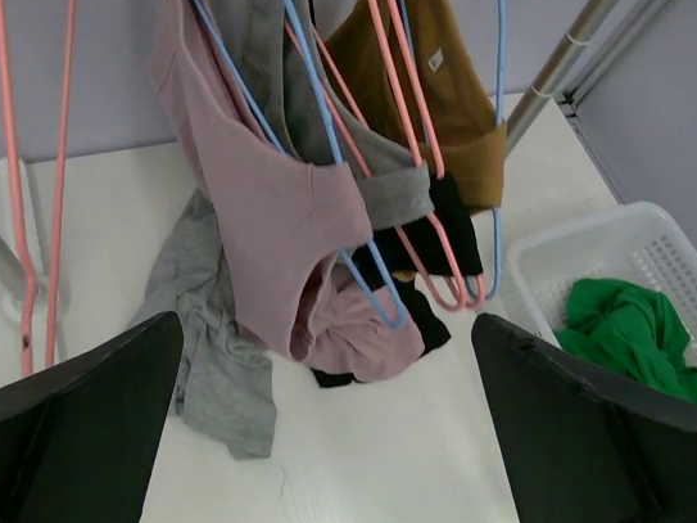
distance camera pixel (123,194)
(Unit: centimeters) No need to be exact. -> The depth is 62cm.
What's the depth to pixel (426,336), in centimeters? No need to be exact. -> It's 61cm away.
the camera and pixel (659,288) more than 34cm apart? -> Yes.
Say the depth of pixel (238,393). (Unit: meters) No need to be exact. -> 0.53m from the camera.
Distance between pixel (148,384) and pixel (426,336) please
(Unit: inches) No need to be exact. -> Looks like 20in.
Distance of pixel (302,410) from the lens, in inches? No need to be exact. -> Roughly 22in from the viewpoint.
